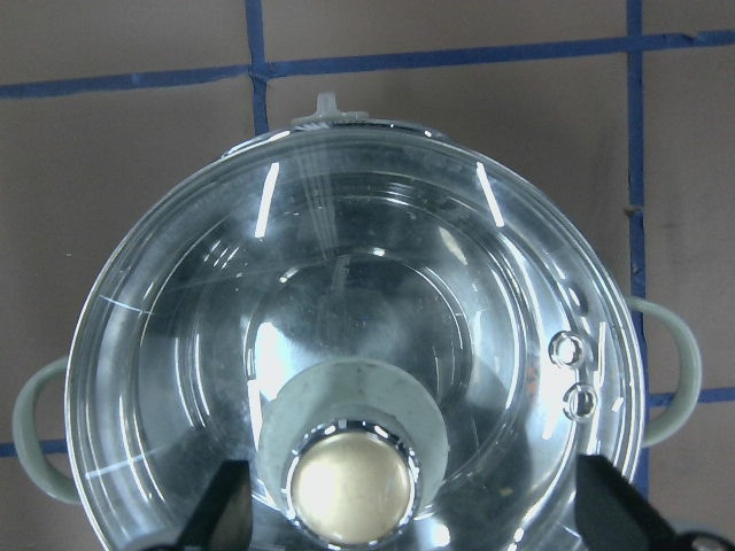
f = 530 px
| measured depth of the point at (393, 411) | 17.9cm |
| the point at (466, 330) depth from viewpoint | 26.5cm |
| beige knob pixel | (350, 489) |
